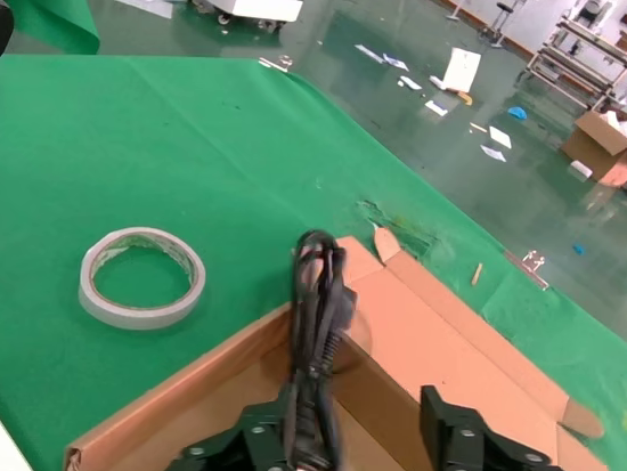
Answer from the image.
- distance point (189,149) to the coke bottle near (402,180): coke bottle not found
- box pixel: (447,343)
